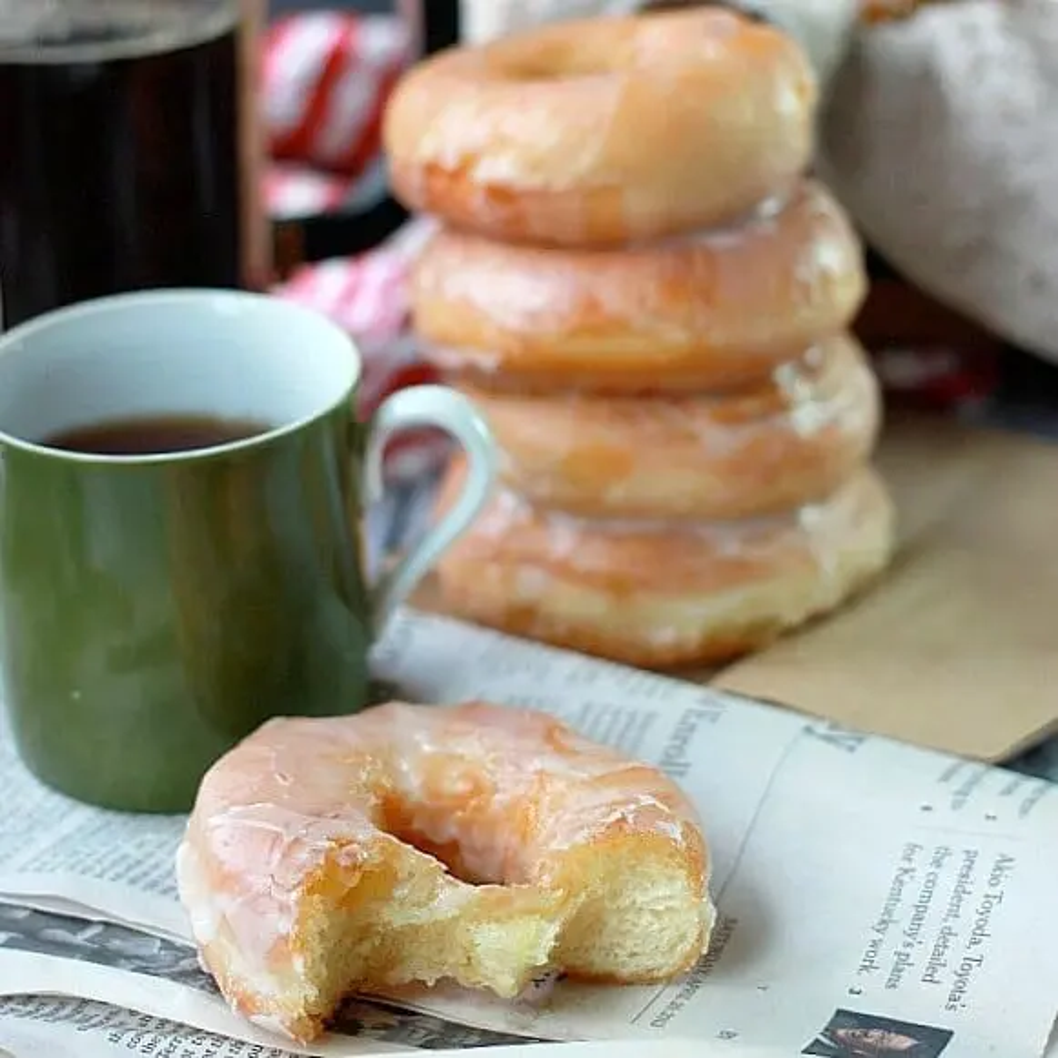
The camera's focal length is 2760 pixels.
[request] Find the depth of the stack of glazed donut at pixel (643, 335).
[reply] 583 mm
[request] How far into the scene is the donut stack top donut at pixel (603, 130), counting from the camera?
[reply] 573 mm
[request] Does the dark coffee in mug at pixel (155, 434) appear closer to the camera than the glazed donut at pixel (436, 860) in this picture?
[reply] no
